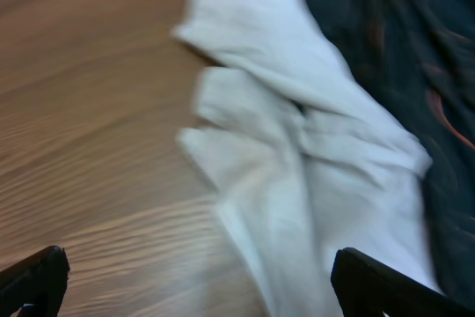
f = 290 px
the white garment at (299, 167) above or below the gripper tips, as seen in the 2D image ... above
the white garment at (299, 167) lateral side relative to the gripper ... right
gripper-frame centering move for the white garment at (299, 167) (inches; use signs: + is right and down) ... (3.6, 1.8)
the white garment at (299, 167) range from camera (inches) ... 10.4
